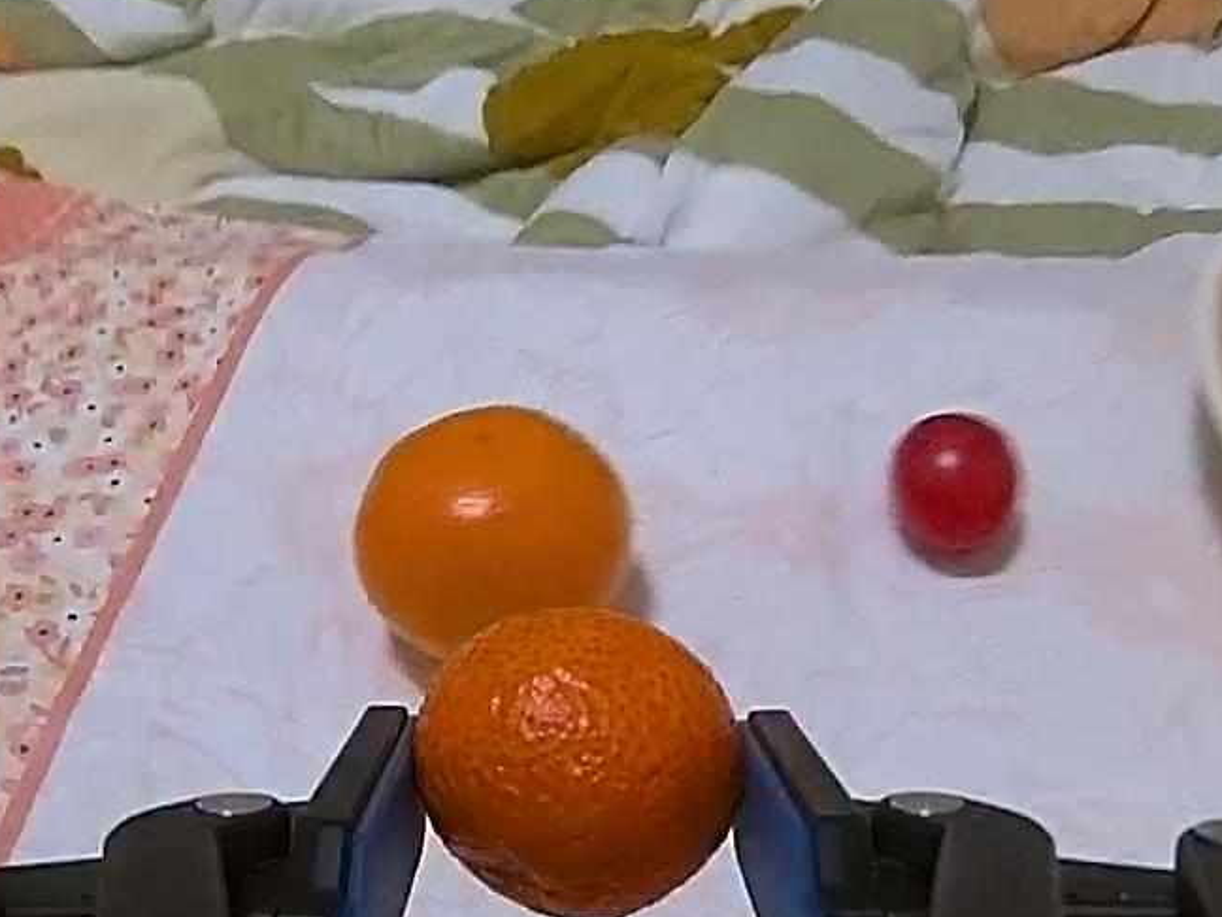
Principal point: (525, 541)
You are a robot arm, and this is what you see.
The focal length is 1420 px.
In the camera's frame, with x forward, y left, z up, what is the (x, y, z) position of the bumpy mandarin in centimetres? (12.4, -0.1, -3.4)
